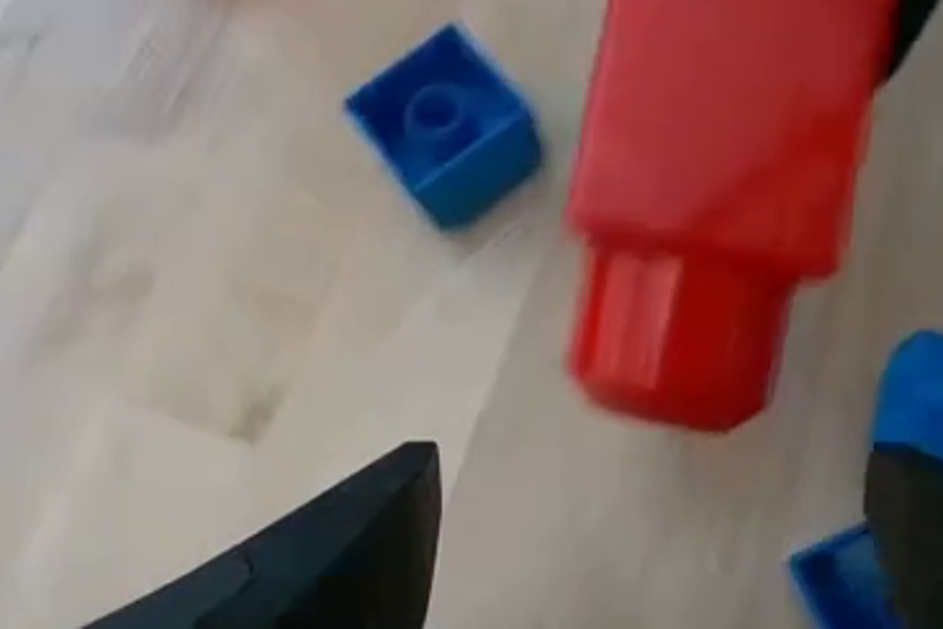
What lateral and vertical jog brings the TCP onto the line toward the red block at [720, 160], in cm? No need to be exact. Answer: 1 cm right, 4 cm up
